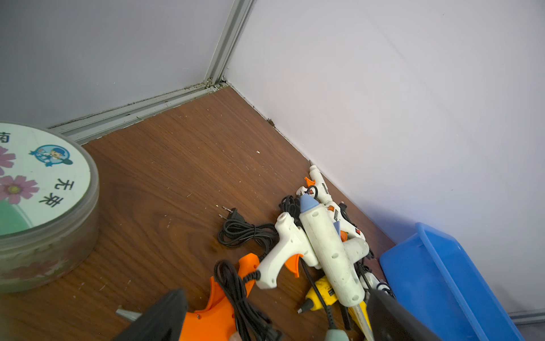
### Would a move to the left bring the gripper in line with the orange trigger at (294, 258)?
no

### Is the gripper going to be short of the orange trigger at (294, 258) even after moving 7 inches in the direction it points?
no

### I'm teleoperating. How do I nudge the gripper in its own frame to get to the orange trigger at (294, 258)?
right: 1.1 inches, down: 4.4 inches and forward: 4.9 inches

